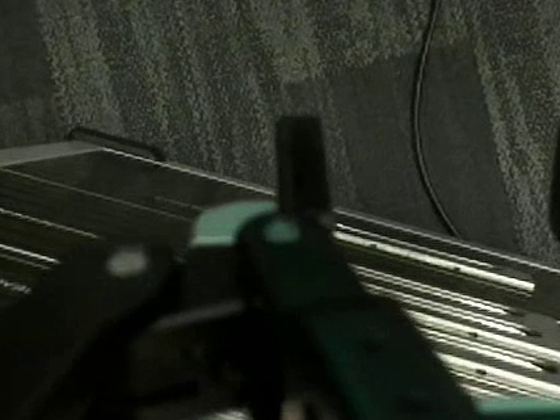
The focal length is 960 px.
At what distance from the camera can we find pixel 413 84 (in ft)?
3.906

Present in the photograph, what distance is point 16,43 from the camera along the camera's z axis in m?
1.273

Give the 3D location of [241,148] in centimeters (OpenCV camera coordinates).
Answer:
(-4.8, -7.9, 123.1)

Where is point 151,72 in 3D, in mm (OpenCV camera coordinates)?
(-166, -179, 1245)

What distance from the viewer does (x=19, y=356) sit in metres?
0.100

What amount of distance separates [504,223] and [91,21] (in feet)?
1.942

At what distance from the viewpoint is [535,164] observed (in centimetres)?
118.2

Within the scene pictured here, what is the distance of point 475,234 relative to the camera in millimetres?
1198

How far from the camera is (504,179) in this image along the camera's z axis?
3.901ft

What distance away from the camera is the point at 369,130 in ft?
3.949

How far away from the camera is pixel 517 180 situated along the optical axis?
3.894 ft

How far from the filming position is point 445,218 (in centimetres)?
120.2

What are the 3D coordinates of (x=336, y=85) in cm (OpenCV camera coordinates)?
(7.2, -15.7, 120.7)
